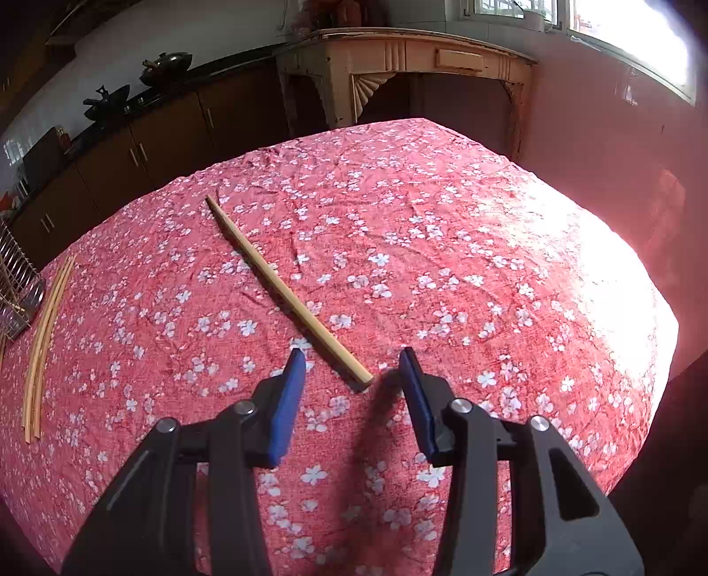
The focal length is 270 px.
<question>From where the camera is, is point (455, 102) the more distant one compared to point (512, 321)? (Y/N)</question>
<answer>Y</answer>
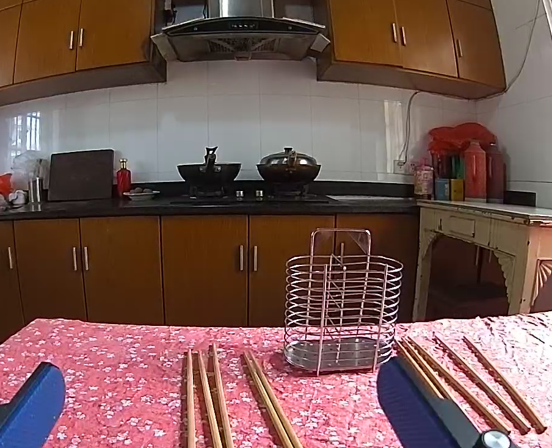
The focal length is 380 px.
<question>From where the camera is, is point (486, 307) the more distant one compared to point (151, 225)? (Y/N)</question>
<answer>N</answer>
